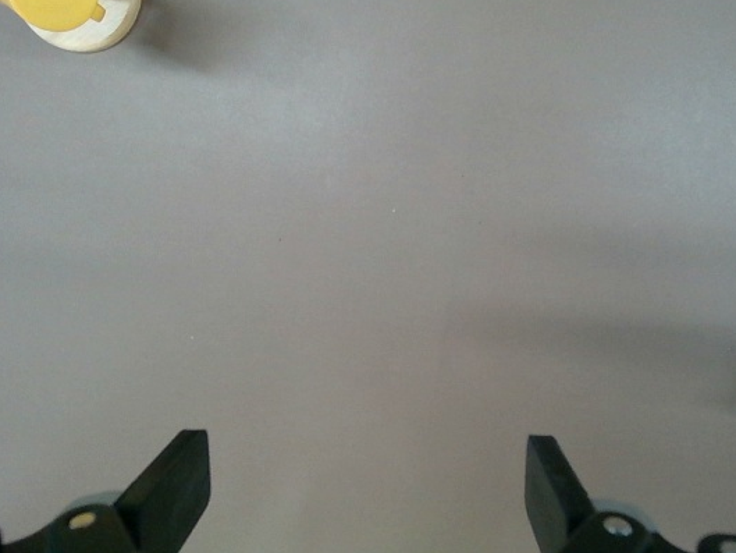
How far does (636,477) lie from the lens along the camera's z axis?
0.605 m

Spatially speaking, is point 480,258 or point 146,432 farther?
point 146,432

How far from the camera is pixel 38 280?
63.7 cm

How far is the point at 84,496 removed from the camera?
0.693m

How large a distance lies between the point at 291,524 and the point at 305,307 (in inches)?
10.82

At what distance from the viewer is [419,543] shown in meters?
0.654

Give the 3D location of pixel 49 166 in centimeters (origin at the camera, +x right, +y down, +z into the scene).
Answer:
(-34.8, -12.1, 60.7)

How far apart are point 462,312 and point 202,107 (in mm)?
353

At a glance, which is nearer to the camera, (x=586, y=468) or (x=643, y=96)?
(x=643, y=96)

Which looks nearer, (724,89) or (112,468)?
(724,89)

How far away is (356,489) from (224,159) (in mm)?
408

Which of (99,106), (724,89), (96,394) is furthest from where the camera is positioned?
(96,394)

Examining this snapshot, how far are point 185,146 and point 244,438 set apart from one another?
13.33 inches

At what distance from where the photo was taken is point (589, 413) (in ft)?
1.951

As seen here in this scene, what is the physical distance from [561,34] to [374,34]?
18.6cm

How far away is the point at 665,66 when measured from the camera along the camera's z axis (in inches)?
20.02

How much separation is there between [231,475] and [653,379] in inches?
19.74

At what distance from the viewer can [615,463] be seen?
60.4 centimetres

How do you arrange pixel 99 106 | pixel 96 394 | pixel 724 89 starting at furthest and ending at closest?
pixel 96 394 → pixel 99 106 → pixel 724 89

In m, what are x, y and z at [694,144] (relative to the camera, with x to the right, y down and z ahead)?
(0.332, -0.134, 0.521)

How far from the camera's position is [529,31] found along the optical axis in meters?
0.517

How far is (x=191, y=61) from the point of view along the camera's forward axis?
1.851ft

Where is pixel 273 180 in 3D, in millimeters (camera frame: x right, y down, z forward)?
(-100, -103, 581)
